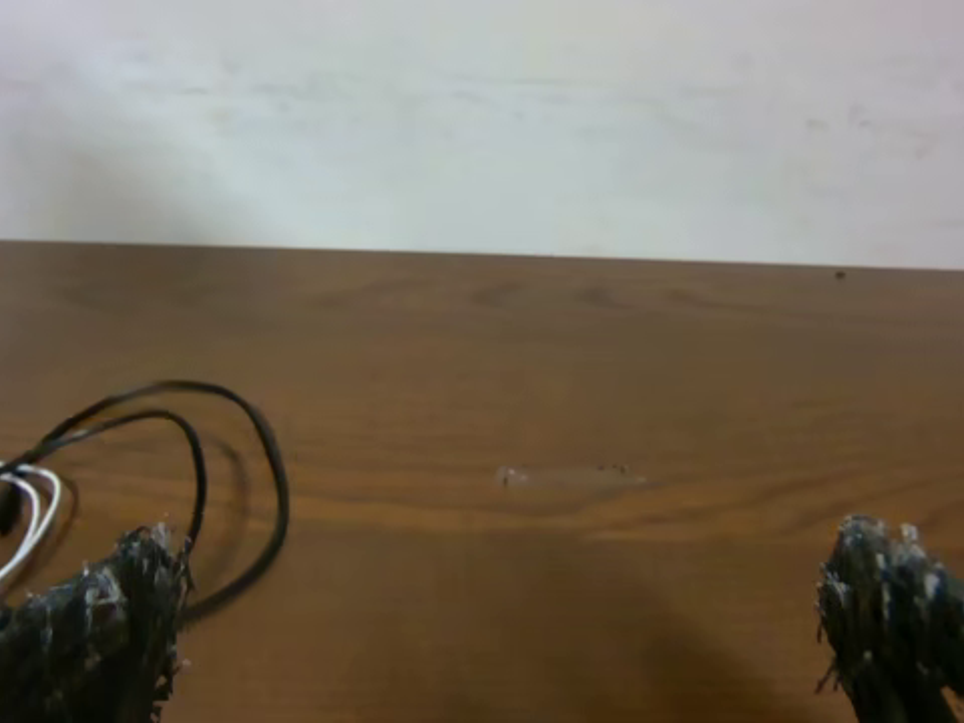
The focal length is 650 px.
Please say if the black plug at [5, 509] is on the left or right of the tool.
Answer: left
Distance the end effector must still advance to draw even with the black plug at [5, 509]?
Answer: 18.9 cm
